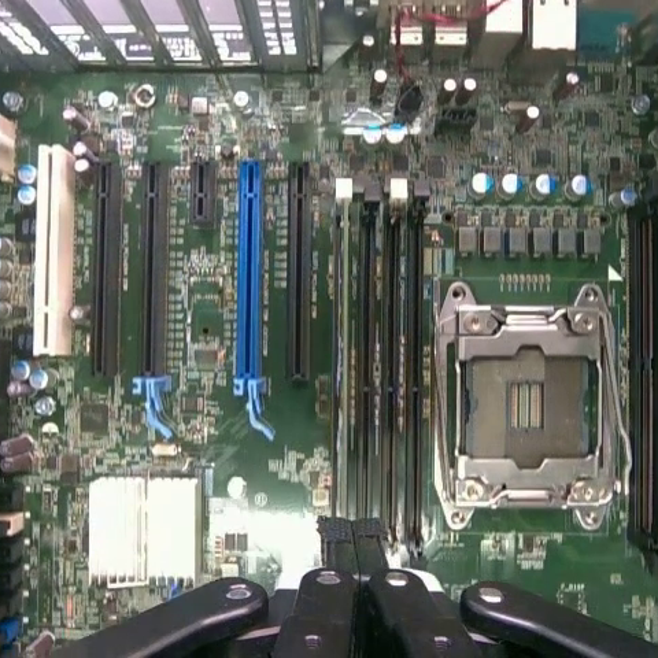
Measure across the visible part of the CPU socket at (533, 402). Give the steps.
Real span ~ 8.4 cm
Edge pixels: (533, 307), (533, 507)
Apparent span = 507 - 307 = 200 px
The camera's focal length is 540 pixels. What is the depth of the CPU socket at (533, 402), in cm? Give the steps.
Depth = focal length * real span / apparent span = 540 * 8.4 / 200 = 22.7 cm
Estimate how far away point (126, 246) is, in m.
0.23
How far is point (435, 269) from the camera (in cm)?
23.3
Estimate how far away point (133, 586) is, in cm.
23.1
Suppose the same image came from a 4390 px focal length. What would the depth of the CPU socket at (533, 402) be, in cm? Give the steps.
Depth = focal length * real span / apparent span = 4390 * 8.4 / 200 = 184.4 cm
